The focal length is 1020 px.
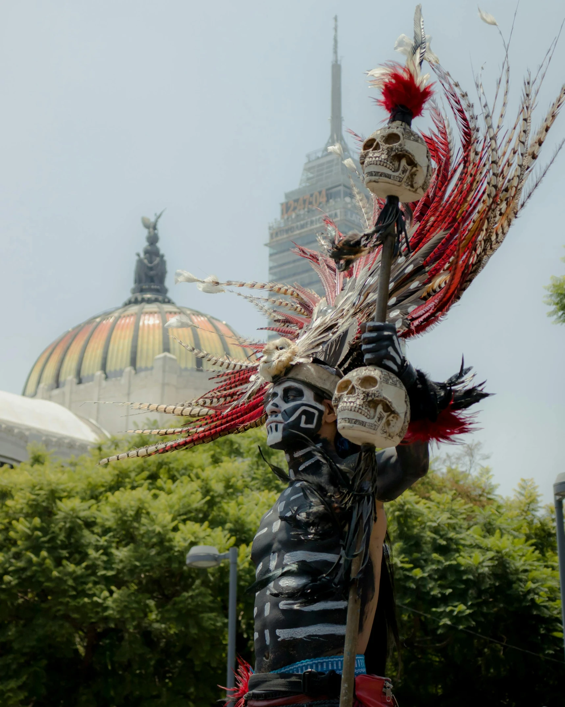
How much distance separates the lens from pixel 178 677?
17.3 meters

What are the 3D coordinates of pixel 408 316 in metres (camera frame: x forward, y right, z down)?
(5.29, 0.65, -0.19)

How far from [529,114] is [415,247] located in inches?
34.9

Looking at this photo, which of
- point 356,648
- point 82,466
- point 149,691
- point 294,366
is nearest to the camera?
point 356,648

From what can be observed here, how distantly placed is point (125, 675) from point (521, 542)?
7.29 meters

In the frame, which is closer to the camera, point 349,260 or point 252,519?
point 349,260

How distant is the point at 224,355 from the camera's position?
6227mm

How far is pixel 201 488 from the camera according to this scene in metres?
20.8

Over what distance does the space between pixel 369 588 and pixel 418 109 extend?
2.36 m

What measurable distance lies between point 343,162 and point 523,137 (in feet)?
4.90

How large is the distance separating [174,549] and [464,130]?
13377 millimetres

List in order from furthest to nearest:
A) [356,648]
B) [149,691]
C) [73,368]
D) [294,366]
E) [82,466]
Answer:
[73,368] > [82,466] > [149,691] > [294,366] > [356,648]

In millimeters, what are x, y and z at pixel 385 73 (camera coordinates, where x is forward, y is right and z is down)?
(5047, 510, -1379)

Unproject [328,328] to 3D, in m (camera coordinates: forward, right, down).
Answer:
(5.64, 0.26, -0.14)

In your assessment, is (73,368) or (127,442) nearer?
(127,442)

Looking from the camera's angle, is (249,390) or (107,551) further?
(107,551)

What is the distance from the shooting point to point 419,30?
16.9 feet

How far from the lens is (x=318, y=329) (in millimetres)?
5648

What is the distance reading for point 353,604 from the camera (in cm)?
448

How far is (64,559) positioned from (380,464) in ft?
45.6

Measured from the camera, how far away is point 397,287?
17.4 feet

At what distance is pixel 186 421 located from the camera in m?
6.12

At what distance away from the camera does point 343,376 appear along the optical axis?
553 cm
